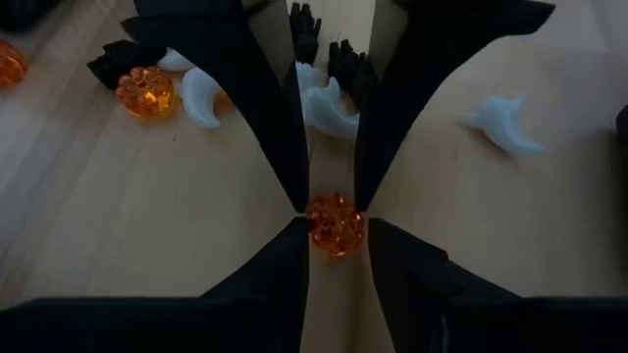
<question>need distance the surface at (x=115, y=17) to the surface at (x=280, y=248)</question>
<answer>17.2 centimetres</answer>
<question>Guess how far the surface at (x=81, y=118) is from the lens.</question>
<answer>14.2 centimetres</answer>
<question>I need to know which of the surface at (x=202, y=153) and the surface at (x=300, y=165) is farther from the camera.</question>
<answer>the surface at (x=202, y=153)</answer>
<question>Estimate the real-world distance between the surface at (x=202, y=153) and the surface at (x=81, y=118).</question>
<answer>5.9 centimetres</answer>
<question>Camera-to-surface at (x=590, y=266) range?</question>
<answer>12.4 centimetres</answer>
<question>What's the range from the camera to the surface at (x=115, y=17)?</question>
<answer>17.1 centimetres</answer>
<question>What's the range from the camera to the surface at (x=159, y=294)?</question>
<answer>11.2 centimetres</answer>
